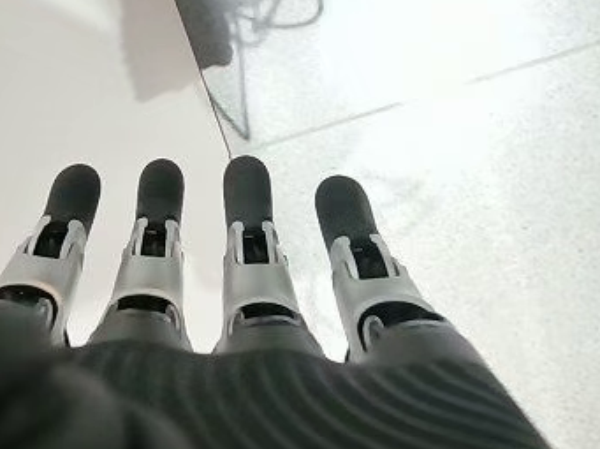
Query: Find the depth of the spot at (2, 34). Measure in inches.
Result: 8.1
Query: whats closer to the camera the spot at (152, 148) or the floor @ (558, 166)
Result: spot at (152, 148)
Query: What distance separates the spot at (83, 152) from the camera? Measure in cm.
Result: 24.9
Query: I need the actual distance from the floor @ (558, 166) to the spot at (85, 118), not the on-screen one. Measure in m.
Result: 0.496
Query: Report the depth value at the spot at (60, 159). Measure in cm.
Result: 22.8
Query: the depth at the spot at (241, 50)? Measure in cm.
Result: 57.6
